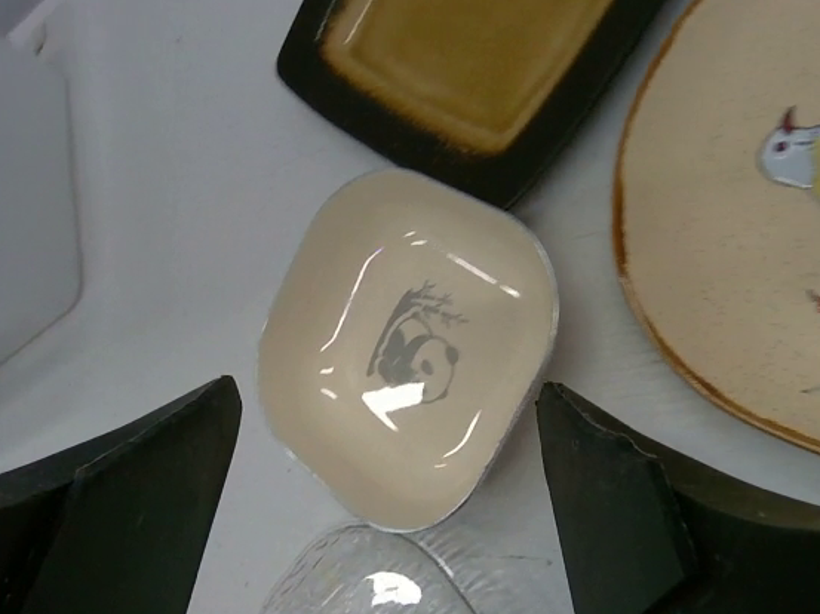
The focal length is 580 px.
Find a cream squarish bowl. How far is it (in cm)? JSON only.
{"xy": [405, 346], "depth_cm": 28.9}
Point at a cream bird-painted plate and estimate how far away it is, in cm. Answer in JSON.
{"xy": [752, 174], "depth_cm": 20.4}
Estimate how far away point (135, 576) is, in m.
0.095
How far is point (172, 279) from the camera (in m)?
0.412
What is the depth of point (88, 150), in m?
0.511
